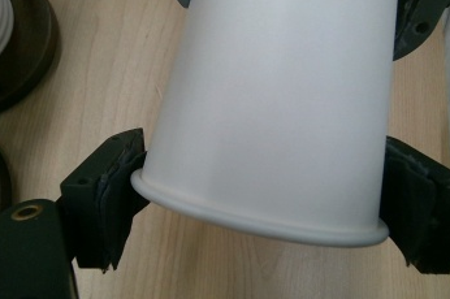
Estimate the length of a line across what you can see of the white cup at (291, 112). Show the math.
Actual size ≈ 5.8 cm
Edge pixels: (162, 107), (387, 117)
Apparent size = sqrt((387 - 162)^2 + (117 - 107)^2) = 225 px
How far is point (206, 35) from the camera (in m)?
0.070
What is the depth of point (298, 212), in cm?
6.1
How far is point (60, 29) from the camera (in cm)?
17.9
